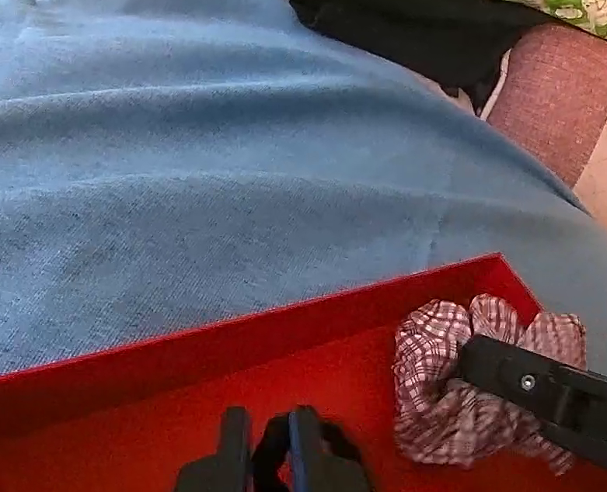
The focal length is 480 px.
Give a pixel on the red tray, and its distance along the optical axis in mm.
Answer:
(89, 393), 133 mm

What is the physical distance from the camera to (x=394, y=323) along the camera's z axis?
0.679 ft

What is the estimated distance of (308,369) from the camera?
0.587 feet

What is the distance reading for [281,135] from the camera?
0.282 metres

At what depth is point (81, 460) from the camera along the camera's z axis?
0.418 ft

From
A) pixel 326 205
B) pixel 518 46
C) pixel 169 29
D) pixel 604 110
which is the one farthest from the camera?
pixel 518 46

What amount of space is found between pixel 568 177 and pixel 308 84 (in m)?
0.311

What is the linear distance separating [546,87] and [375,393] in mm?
405

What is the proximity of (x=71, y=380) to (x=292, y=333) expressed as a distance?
0.081 meters

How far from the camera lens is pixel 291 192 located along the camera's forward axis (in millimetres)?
246

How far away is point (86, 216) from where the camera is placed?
186 millimetres

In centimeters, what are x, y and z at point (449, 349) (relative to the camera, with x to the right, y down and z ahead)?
(5.2, 3.6, 16.2)

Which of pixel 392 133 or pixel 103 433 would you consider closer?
pixel 103 433

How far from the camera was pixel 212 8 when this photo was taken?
359mm

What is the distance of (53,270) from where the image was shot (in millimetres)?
165

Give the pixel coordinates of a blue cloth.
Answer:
(4, 152)

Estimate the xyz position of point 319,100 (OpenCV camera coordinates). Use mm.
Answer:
(11, -97, 307)

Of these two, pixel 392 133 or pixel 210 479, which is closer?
pixel 210 479

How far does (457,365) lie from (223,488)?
0.344 ft
